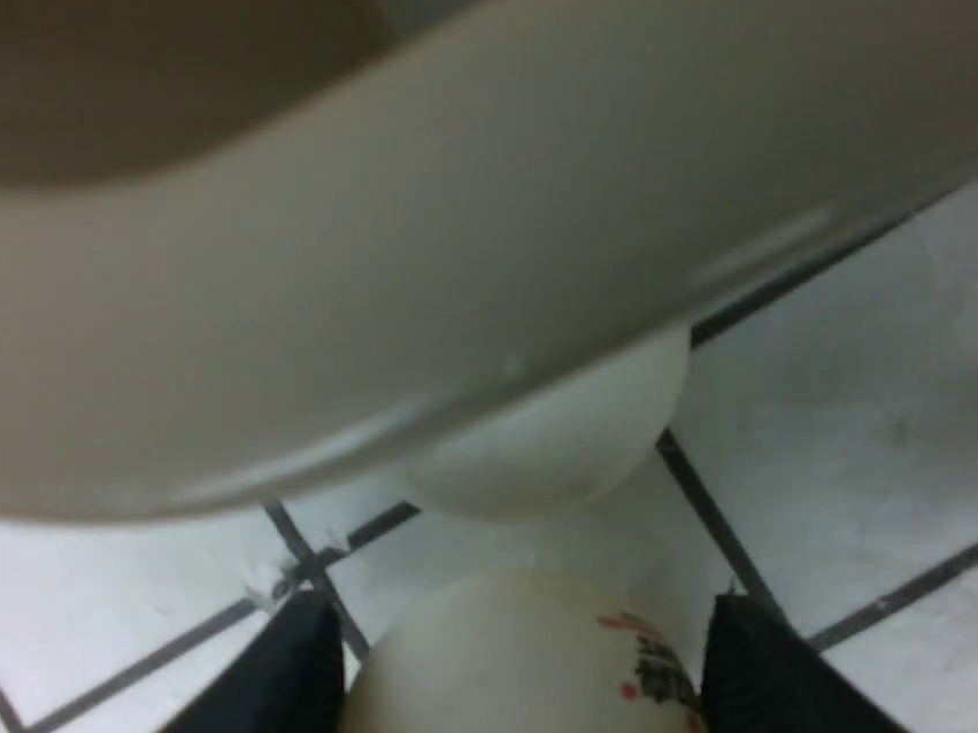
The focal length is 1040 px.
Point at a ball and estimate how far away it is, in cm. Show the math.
Position in the image: (521, 708)
Edges: (351, 693), (694, 693)
Span in the image = 694 − 351 = 343 px
True span ≈ 3.3 cm
Distance = focal length × true span / span in the image = 1040 × 3.3 / 343 = 10.0 cm
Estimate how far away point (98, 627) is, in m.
0.131
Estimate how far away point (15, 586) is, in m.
0.131
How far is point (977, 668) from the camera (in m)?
0.119
